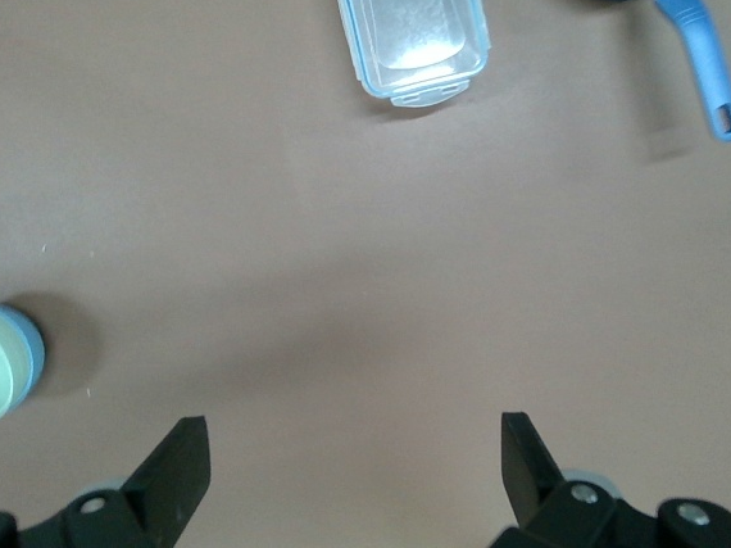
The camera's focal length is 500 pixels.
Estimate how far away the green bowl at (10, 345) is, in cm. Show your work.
Physical size ≈ 11.6 cm
Opposite edges: (10, 308), (10, 410)
Apparent size = 410 - 308 = 102 px
Depth = focal length · physical size / apparent size = 500 · 11.6 / 102 = 56.9 cm
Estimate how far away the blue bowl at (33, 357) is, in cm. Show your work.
Physical size ≈ 11.9 cm
Opposite edges: (10, 307), (10, 411)
Apparent size = 411 - 307 = 104 px
Depth = focal length · physical size / apparent size = 500 · 11.9 / 104 = 57.2 cm
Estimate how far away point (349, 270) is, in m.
0.60
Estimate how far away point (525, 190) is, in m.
0.59
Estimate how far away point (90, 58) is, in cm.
57.5
